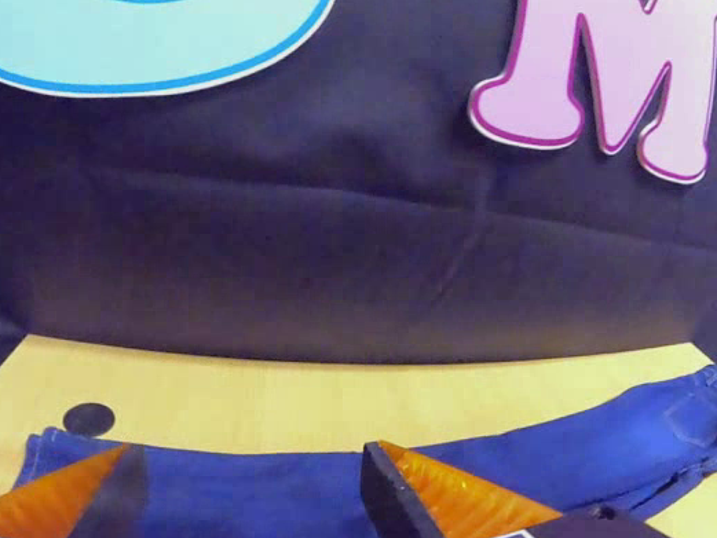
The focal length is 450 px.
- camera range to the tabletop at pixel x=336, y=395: 18.5 inches
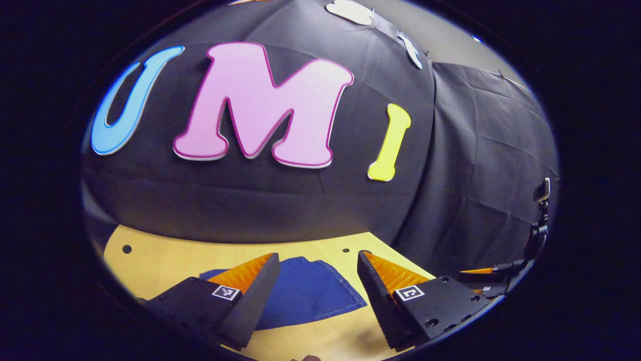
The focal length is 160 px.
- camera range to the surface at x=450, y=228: 23.0 inches
